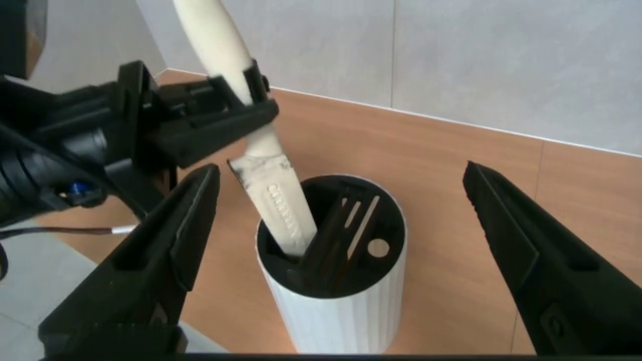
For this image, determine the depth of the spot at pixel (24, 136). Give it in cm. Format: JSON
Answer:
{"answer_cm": 18.0}
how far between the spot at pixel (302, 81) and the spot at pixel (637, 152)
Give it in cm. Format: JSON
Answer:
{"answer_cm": 72.3}
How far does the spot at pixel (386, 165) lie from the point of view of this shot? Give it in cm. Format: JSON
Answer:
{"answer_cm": 66.1}
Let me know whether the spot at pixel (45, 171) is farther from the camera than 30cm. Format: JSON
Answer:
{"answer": false}
